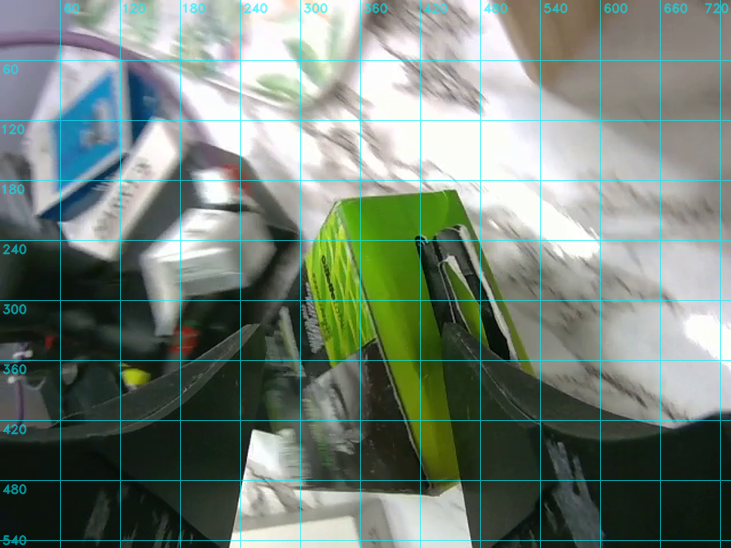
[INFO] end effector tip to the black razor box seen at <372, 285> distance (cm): 2
